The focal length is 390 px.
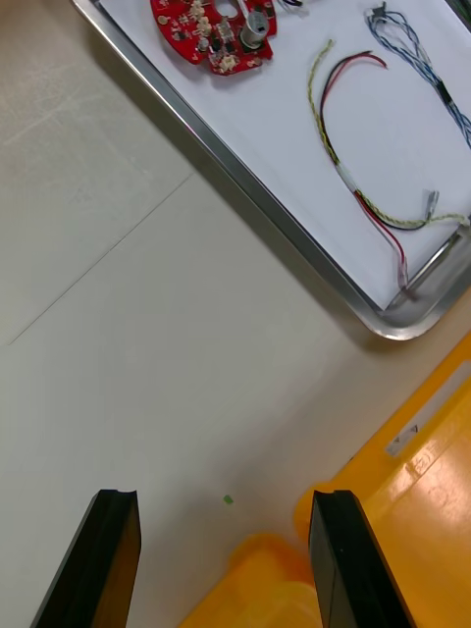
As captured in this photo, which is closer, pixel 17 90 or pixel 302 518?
pixel 17 90

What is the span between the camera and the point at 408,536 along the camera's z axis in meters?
0.312

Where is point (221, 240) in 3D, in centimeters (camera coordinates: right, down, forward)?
(-0.4, -5.3, 28.3)

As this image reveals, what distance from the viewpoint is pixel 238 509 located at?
0.290m

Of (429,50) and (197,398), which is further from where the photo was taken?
(429,50)

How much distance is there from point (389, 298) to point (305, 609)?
0.719 ft

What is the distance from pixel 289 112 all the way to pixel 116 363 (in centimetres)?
22.4

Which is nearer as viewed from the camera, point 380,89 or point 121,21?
point 121,21

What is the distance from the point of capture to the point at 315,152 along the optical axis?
0.292 m

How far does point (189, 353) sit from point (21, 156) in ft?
0.580

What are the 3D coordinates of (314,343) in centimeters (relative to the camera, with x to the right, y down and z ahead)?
(6.7, 2.3, 29.6)

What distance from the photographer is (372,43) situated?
29.6 cm

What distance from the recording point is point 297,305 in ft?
0.963

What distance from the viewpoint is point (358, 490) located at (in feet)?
0.853

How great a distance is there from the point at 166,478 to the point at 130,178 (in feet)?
0.709

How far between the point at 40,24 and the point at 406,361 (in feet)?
1.187

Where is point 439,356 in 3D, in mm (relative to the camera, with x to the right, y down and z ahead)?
(173, 35, 314)

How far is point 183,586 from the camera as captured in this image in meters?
0.284

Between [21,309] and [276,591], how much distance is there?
0.786 feet

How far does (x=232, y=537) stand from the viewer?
0.289 m

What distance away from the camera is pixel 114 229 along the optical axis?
270mm
